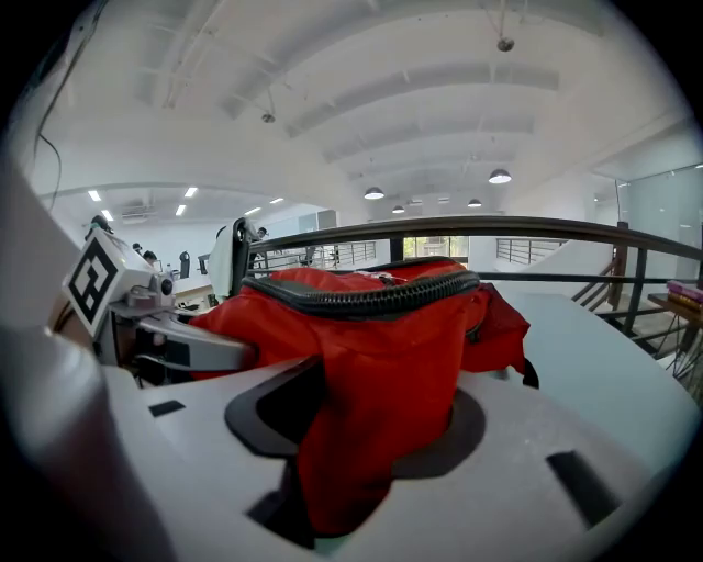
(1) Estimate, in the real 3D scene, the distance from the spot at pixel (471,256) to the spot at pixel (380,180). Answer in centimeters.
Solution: roughly 491.1 cm
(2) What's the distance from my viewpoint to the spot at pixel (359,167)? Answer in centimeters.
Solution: Around 483.3 cm.
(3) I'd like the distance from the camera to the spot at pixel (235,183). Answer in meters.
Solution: About 2.583 m from the camera.
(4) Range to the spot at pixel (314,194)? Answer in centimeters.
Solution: Estimated at 456.0 cm.
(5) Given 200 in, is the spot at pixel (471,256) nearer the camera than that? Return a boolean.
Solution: false
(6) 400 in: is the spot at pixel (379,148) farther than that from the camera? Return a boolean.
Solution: false
